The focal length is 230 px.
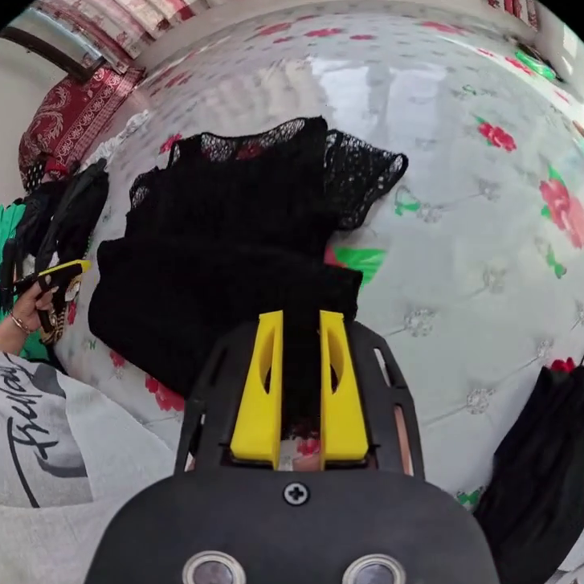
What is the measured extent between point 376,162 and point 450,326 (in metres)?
0.260

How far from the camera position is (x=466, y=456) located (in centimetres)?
18.6

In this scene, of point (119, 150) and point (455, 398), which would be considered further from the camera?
point (119, 150)

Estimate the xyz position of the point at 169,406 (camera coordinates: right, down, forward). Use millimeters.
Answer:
(-217, 196, 329)

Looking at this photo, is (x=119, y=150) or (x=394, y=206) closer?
(x=394, y=206)

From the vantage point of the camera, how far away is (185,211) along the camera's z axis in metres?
0.381

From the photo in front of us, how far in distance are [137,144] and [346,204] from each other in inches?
35.27

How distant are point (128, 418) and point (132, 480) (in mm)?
140

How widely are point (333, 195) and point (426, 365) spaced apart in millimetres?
264

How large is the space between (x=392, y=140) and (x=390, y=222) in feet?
0.594

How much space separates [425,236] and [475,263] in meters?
0.079

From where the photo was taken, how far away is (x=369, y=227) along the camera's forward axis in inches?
12.03

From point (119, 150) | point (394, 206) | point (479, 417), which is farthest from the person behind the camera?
point (119, 150)

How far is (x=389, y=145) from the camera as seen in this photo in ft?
1.091

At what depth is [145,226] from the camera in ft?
1.384

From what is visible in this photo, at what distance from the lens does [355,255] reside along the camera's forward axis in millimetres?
301

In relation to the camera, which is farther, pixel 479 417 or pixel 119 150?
pixel 119 150

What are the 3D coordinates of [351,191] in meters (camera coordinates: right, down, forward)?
(0.086, -0.149, 0.313)

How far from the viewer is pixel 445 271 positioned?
0.849ft

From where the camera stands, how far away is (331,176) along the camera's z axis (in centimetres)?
32.8

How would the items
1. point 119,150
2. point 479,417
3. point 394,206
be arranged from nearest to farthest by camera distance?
1. point 479,417
2. point 394,206
3. point 119,150

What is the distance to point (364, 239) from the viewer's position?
303 millimetres

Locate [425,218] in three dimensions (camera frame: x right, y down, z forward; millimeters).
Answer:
(188, -110, 284)
